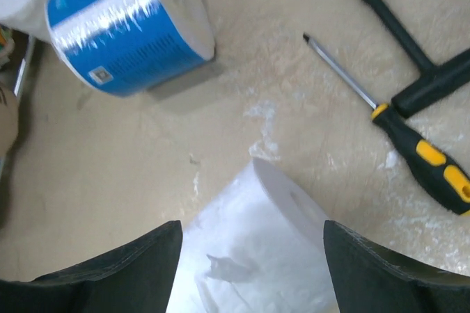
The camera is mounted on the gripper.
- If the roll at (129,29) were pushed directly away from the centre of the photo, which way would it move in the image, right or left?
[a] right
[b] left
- [b] left
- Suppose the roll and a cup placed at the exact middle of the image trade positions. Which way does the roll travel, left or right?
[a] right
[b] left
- [a] right
